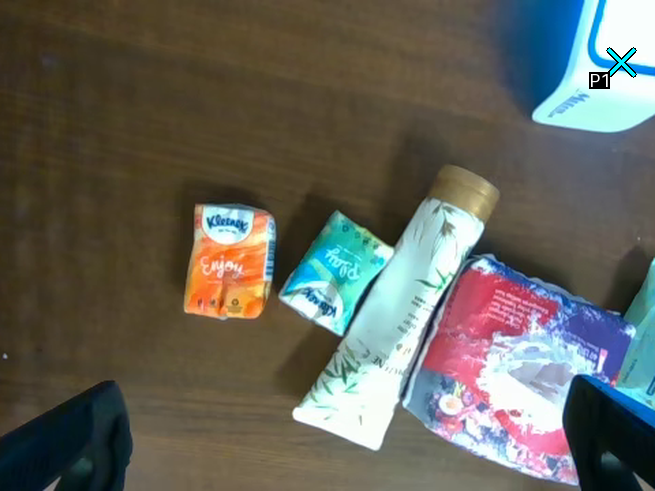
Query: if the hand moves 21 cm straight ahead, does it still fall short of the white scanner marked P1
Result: yes
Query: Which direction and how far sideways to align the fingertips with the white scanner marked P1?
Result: Lining my fingers up with the white scanner marked P1 takes a sideways move of 19.0 cm right.
